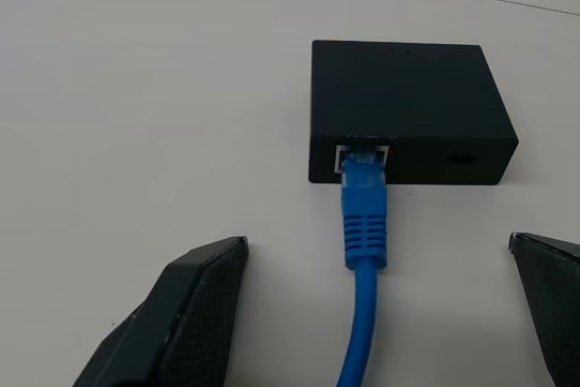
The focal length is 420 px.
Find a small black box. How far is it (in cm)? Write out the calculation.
Pixel: (422, 103)
Edge pixels: (312, 111), (507, 113)
Span in the image = sqrt((507 - 312)**2 + (113 - 111)**2) = 195 px
Physical span ~ 5.1 cm
Depth = focal length * physical span / span in the image = 420 * 5.1 / 195 = 11.0 cm
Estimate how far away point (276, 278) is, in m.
0.101
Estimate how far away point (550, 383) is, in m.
0.086
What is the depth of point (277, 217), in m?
0.112
